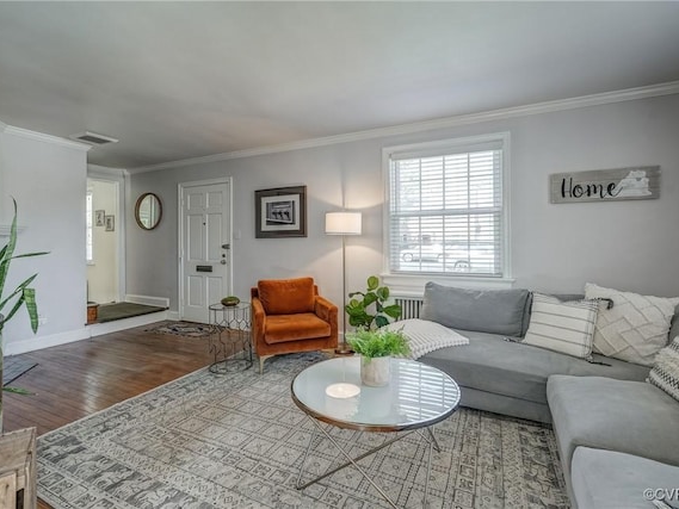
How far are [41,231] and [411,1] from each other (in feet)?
14.4

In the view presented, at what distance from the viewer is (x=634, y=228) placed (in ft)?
9.36

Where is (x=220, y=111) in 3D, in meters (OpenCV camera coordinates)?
(-1.10, -1.32, 3.21)

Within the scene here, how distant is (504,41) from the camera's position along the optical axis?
2.13m

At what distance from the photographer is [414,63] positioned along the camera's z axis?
2.40 m

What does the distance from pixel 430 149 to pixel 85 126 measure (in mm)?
3563

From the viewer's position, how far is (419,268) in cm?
366

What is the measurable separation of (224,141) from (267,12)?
2.51m

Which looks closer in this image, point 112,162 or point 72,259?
point 72,259

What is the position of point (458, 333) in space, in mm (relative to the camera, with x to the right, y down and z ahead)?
(939, 619, 2760)

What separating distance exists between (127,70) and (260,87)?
921mm

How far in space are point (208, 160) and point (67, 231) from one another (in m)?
1.91

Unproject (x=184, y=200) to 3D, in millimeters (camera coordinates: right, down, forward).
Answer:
(-2302, -797, 5181)

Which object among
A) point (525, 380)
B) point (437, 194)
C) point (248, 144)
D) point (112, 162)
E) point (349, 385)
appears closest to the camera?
point (349, 385)

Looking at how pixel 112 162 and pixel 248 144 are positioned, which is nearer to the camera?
pixel 248 144

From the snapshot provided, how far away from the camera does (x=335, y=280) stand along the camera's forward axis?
4.08 meters

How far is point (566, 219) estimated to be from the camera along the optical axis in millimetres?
3063

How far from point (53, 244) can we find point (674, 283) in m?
6.06

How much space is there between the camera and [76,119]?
3399 millimetres

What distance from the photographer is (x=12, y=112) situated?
321 cm

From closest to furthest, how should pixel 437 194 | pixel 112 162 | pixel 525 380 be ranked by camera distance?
pixel 525 380 < pixel 437 194 < pixel 112 162

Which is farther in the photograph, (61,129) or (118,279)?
(118,279)

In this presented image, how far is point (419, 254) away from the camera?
3.67 m
